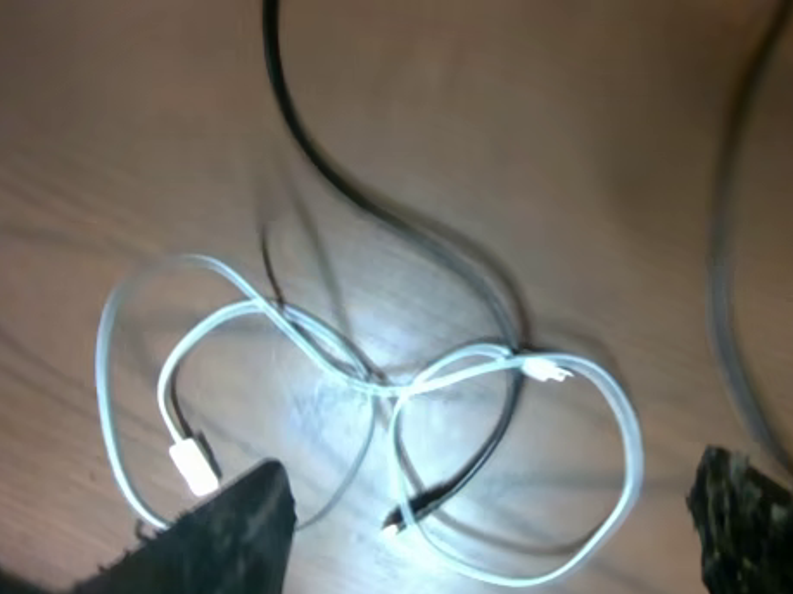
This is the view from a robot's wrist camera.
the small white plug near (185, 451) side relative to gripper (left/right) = Left.
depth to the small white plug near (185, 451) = 283 mm.
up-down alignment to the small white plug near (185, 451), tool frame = Down 112 mm.
